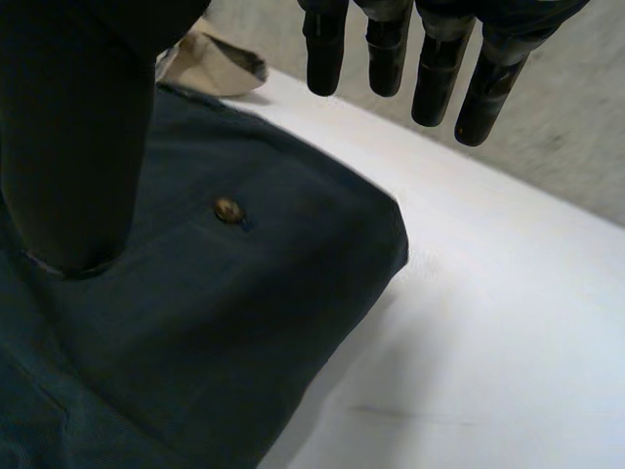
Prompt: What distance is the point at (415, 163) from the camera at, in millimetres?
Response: 551 millimetres

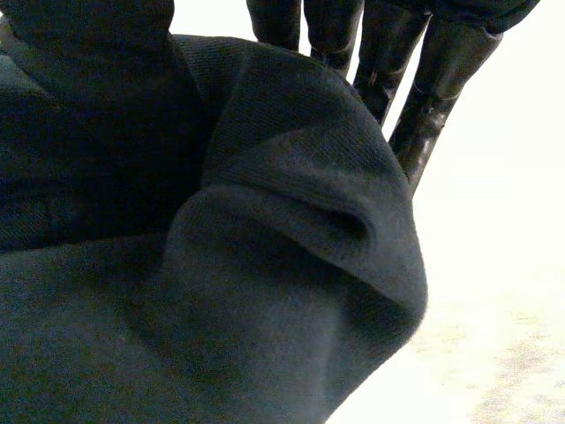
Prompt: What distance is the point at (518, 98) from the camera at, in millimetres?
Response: 455 millimetres

